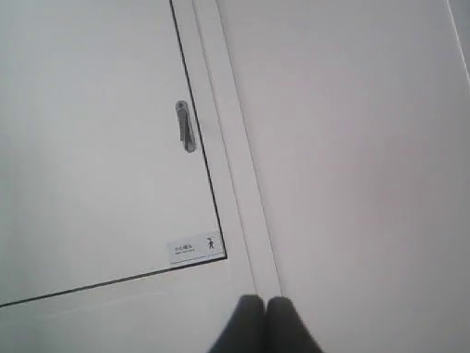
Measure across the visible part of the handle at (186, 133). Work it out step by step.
Physical size ≈ 13.5 cm
Opposite edges: (180, 100), (190, 152)
Size in pixels = sqrt((190 - 180)^2 + (152 - 100)^2) = 53 px
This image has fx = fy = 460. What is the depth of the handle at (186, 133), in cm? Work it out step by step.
Distance from the camera = focal length * physical size / size in pixels = 460 * 13.5 / 53 = 117.2 cm
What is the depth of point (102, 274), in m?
1.245
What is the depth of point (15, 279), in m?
1.273
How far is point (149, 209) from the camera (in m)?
1.226
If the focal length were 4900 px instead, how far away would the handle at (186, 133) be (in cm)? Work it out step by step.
Distance from the camera = focal length * physical size / size in pixels = 4900 * 13.5 / 53 = 1248.1 cm
